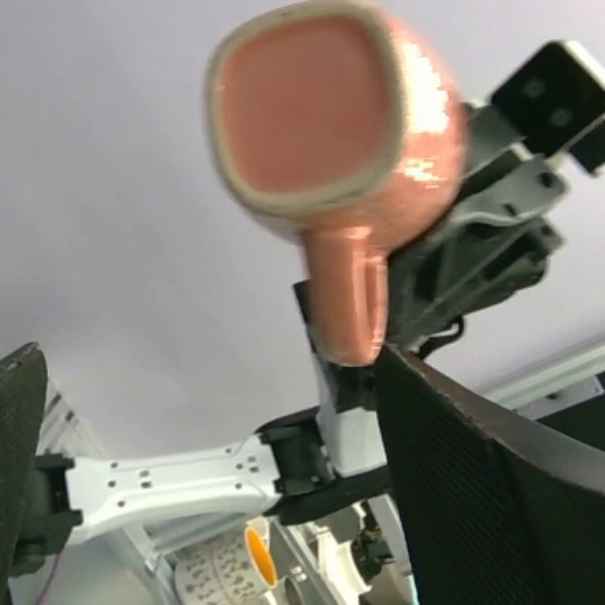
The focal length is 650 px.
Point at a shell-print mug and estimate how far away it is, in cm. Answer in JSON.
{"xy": [227, 571], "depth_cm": 89.3}
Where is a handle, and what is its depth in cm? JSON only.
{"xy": [347, 268], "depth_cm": 15.0}
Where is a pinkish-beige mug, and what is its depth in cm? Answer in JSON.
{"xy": [337, 120], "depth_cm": 12.7}
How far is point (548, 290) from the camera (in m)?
0.731
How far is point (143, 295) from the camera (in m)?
0.788
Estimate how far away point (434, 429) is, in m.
0.105
